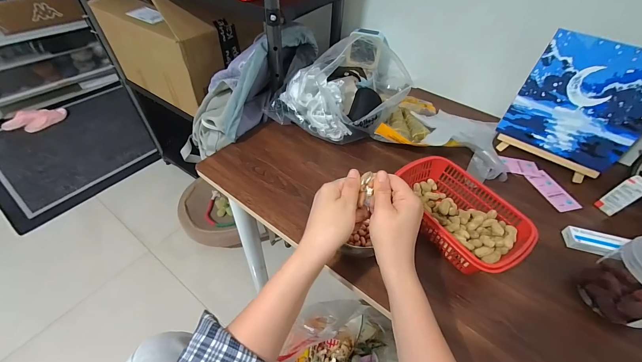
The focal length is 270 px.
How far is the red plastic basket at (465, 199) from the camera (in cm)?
43.7
